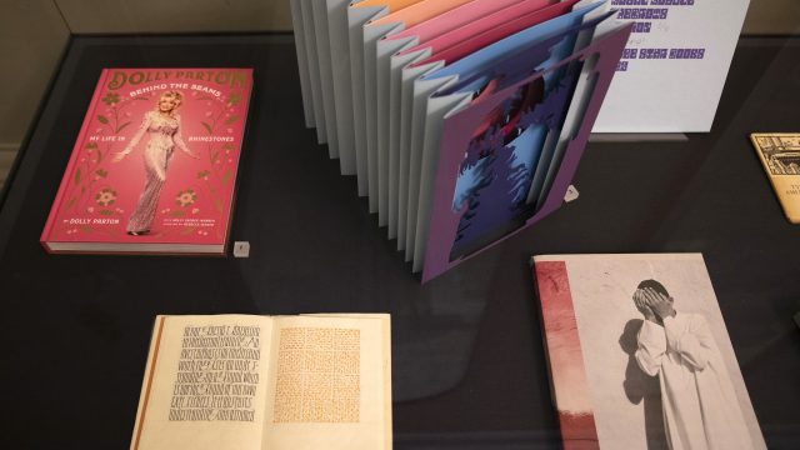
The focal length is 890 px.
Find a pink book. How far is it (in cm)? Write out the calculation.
Pixel: (154, 163)
Edge pixels: (76, 250), (236, 70)
Apparent size = sqrt((236 - 76)^2 + (250 - 70)^2) = 241 px
Physical size: about 32.7 cm
Depth = focal length * physical size / apparent size = 890 * 32.7 / 241 = 120.8 cm
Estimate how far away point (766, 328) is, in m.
1.155
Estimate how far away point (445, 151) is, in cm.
94.3
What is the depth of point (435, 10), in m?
0.980
